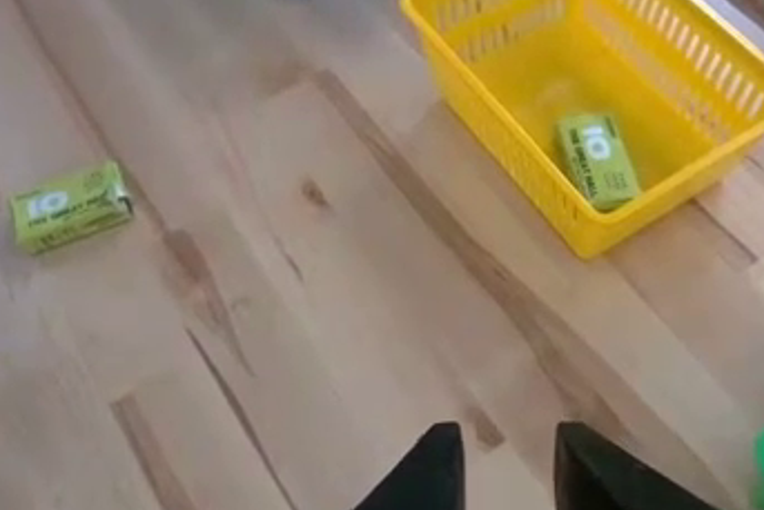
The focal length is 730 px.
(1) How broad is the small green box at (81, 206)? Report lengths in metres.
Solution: 0.030 m
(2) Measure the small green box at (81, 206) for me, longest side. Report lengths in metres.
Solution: 0.054 m
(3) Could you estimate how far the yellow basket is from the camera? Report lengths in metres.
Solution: 0.387 m
